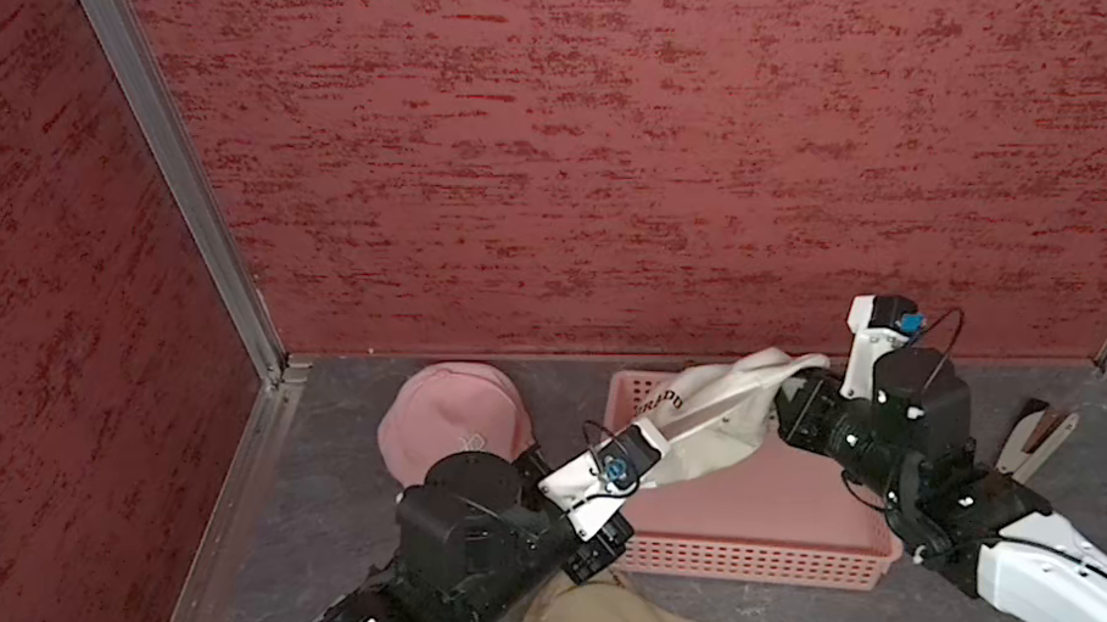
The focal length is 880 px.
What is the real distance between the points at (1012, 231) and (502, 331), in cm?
68.4
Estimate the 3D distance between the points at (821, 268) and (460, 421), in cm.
50.2
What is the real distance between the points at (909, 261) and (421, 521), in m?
0.837
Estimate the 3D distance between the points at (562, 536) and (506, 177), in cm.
58.5
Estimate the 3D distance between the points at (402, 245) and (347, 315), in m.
0.158
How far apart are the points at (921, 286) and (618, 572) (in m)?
0.566
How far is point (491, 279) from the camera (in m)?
1.167
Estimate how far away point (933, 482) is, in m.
0.640
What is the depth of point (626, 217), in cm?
108.8
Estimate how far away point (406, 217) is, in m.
1.082
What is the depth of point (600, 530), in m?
0.618
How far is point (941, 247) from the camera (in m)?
1.126
